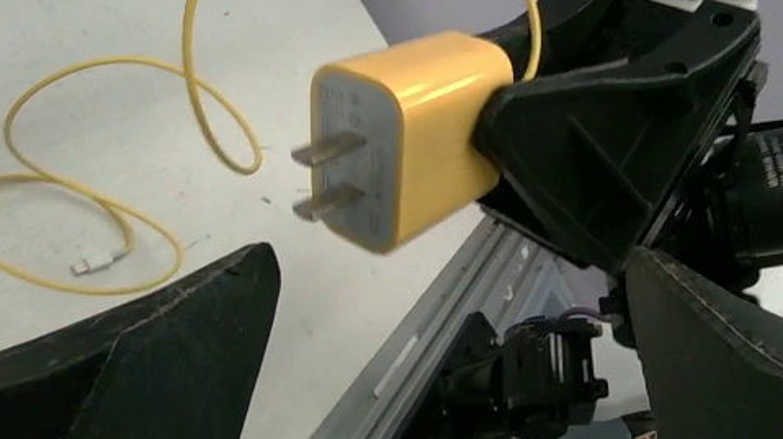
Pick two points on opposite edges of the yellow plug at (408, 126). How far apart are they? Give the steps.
Physical size ~ 4.0 cm
Endpoints: (387, 49), (436, 224)
Size in pixels = sqrt((436 - 387)**2 + (224 - 49)**2) = 182 px
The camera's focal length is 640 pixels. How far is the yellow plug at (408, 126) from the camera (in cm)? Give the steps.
Distance from the camera = focal length * physical size / size in pixels = 640 * 4.0 / 182 = 14.1 cm
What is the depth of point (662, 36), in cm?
23.7
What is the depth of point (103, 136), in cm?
41.1
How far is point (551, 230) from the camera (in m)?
0.18
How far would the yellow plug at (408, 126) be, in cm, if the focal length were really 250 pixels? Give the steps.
Distance from the camera = focal length * physical size / size in pixels = 250 * 4.0 / 182 = 5.5 cm
